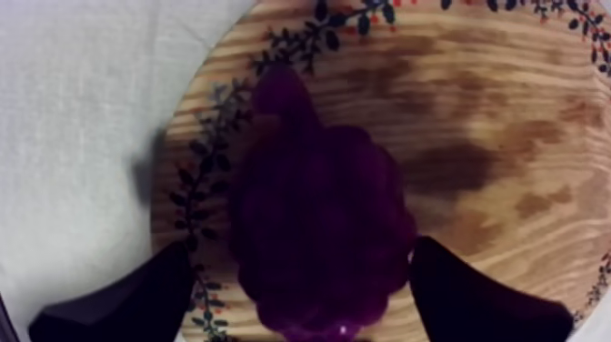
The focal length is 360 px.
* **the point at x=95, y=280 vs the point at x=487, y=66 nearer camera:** The point at x=487, y=66
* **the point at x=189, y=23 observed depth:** 12.0 centimetres
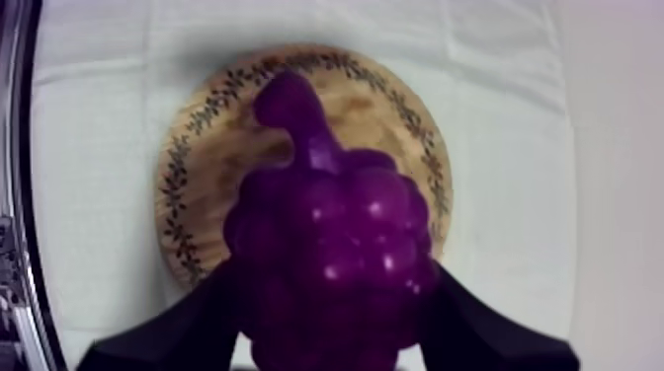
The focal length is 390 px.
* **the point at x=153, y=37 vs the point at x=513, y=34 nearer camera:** The point at x=153, y=37
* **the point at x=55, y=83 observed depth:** 29.0 centimetres
